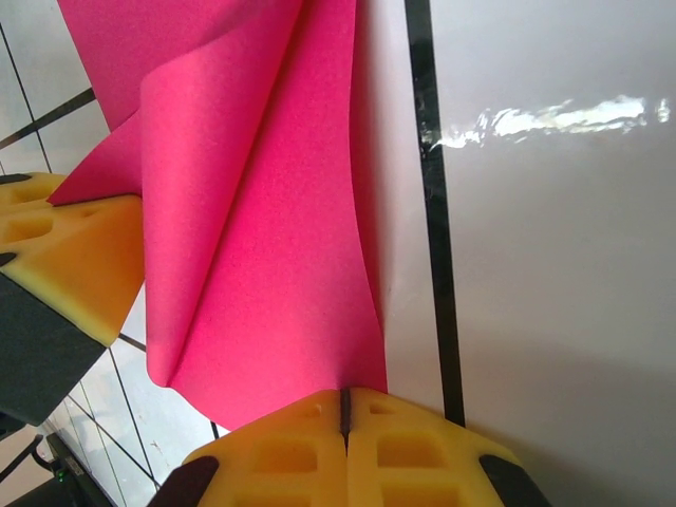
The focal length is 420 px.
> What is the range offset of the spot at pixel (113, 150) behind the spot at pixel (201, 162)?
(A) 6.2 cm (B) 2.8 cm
(B) 2.8 cm
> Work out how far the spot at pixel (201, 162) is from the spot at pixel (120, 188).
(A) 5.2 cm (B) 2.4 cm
(A) 5.2 cm
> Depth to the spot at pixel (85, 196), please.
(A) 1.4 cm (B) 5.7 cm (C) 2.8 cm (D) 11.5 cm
(D) 11.5 cm
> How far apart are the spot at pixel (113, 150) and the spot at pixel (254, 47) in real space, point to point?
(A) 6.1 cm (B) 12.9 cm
(A) 6.1 cm
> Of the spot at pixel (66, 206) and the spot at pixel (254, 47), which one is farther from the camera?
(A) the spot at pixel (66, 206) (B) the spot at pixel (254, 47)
(A) the spot at pixel (66, 206)
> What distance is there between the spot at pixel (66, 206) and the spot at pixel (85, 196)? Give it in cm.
0.5 cm
